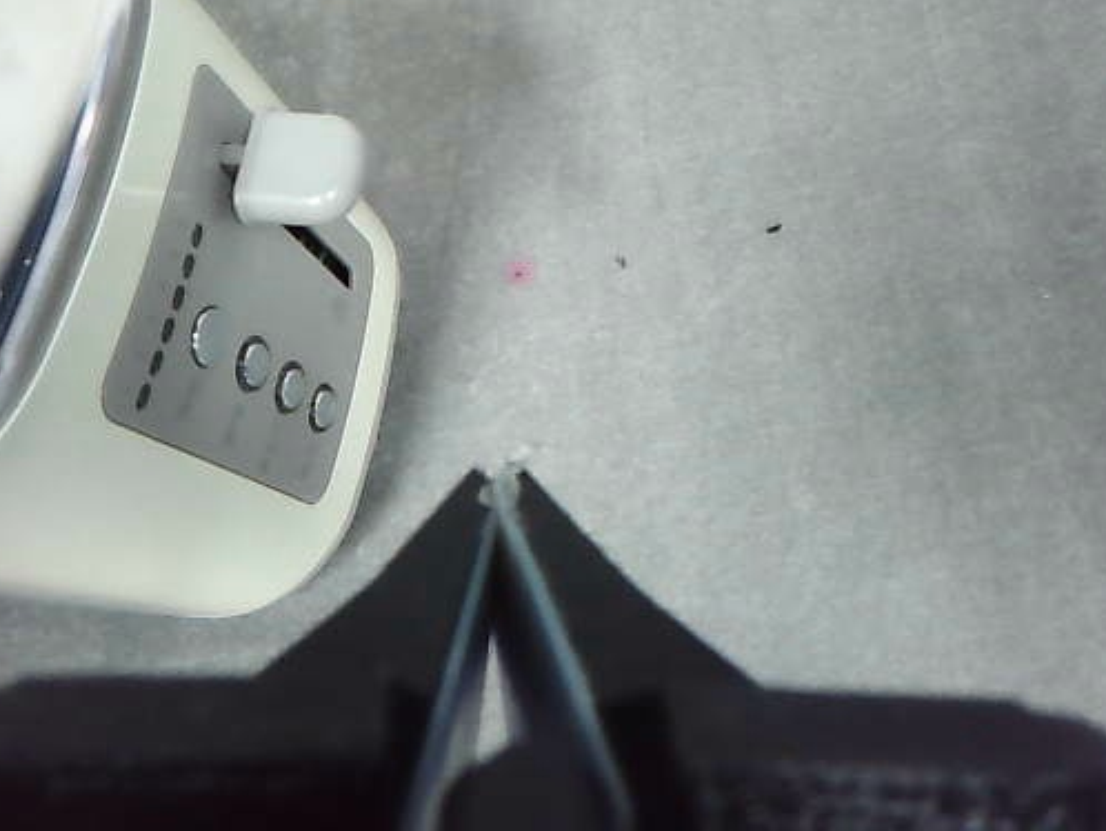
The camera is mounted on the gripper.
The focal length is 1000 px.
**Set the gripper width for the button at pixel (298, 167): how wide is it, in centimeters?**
It's about 3.0 cm across.

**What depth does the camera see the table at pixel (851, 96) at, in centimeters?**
It's 35.4 cm away.

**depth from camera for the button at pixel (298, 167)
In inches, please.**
Roughly 9.2 in.

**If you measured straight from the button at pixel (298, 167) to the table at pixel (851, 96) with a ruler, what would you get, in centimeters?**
Best guess: 21.1 cm.

